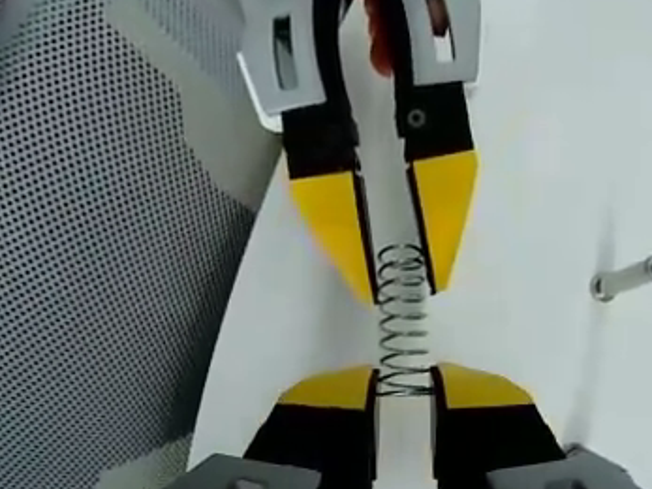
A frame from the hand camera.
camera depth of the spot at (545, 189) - 20 cm
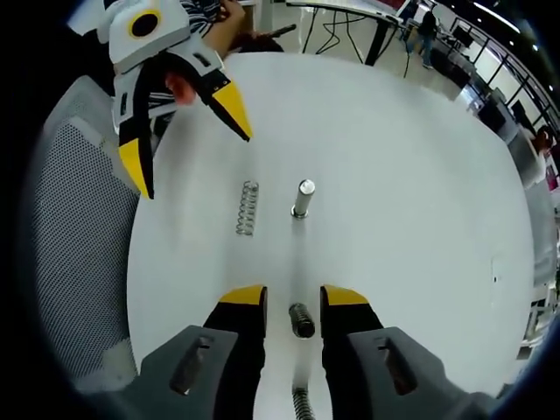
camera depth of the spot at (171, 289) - 15 cm
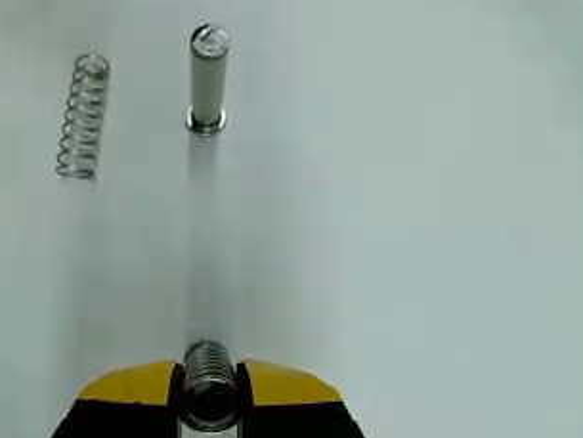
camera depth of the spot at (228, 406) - 11 cm
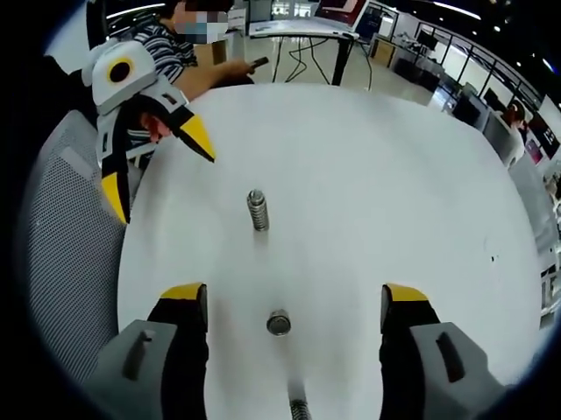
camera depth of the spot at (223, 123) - 29 cm
